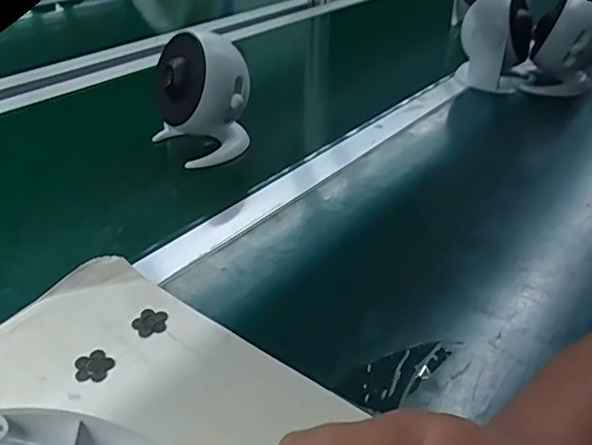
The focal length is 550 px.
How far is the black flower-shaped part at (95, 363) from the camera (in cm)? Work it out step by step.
Opposite edges: (74, 364), (115, 364)
True span ≈ 2.9 cm
Span in pixels = 115 - 74 = 41 px
Distance = focal length * true span / span in pixels = 550 * 2.9 / 41 = 38.9 cm
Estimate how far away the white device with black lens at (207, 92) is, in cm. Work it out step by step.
Opposite edges: (200, 31), (200, 168)
True span ≈ 16.0 cm
Span in pixels = 168 - 31 = 137 px
Distance = focal length * true span / span in pixels = 550 * 16.0 / 137 = 64.2 cm
